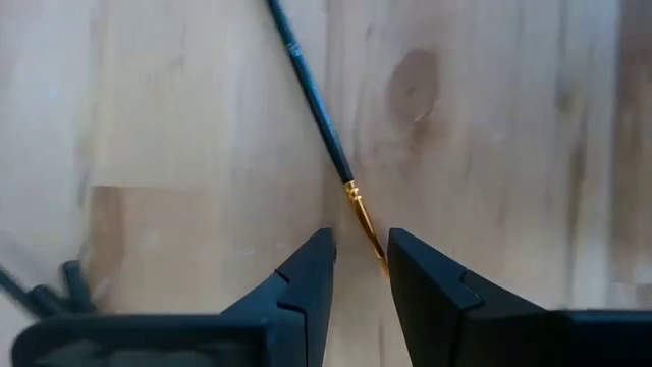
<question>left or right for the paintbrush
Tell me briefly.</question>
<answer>To line up with the paintbrush, the gripper must shift left.</answer>
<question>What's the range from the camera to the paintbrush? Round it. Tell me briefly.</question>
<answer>The camera sees the paintbrush at a depth of 4 inches.</answer>
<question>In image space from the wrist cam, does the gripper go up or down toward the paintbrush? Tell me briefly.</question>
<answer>In the wrist camera frame, the gripper points at the paintbrush by going up.</answer>
